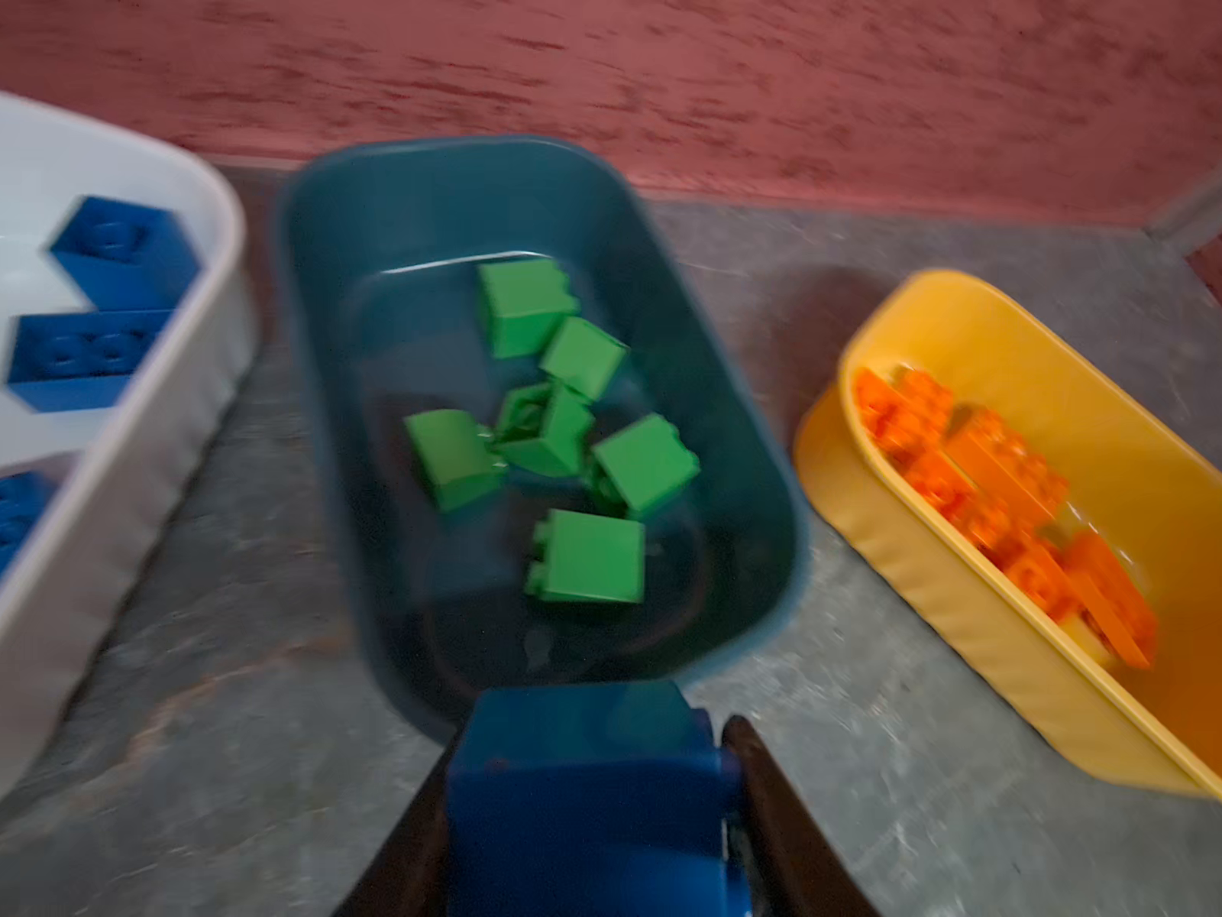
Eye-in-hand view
Prompt: Of the orange lego seen at [985, 447] or the dark blue lego seen at [79, 351], which would a left-moving sweep hit last?
a. the orange lego
b. the dark blue lego
Response: b

Prompt: Would denying that the orange lego seen at [985, 447] is to the right of the dark blue lego seen at [79, 351] be a mistake?
a. yes
b. no
Response: a

